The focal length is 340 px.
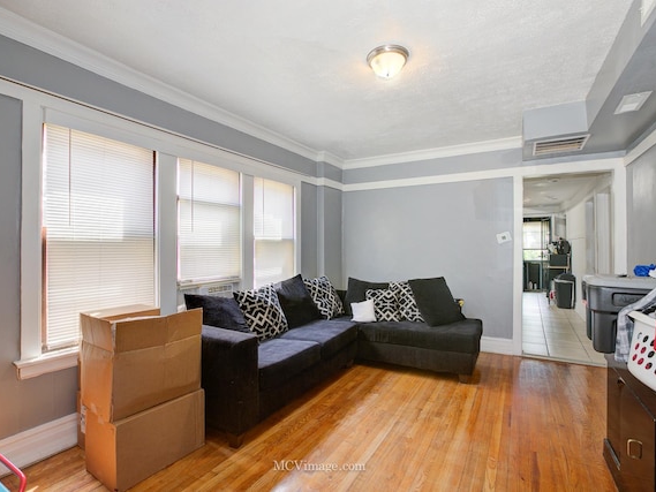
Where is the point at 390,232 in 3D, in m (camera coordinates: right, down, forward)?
(0.88, -0.20, 4.79)

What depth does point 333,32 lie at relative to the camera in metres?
2.02

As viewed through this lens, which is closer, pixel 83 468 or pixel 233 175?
pixel 83 468

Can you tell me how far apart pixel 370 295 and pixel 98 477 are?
287 centimetres

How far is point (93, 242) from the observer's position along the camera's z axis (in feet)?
7.53

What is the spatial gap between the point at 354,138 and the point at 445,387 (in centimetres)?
286

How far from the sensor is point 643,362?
4.47ft

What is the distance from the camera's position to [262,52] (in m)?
2.22

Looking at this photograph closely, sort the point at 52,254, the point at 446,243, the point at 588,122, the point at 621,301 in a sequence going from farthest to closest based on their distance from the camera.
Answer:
the point at 446,243 > the point at 588,122 > the point at 52,254 > the point at 621,301

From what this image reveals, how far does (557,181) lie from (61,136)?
6.33m

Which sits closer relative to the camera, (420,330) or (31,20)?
(31,20)

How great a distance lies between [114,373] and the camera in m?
1.69

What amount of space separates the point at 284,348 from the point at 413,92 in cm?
236

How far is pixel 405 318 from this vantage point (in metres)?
3.80

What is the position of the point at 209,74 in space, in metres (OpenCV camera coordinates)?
(-0.89, -1.29, 2.50)

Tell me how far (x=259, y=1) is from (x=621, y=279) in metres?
2.41

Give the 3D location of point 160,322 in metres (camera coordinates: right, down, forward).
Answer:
(-0.95, 0.43, 1.88)

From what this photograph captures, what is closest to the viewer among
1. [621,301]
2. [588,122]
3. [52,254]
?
[621,301]

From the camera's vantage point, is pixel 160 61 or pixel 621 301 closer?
pixel 621 301

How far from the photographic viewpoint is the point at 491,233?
4.18 m

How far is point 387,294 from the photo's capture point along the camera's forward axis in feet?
12.9

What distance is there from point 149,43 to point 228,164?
51.4 inches

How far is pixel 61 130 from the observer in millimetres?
2133
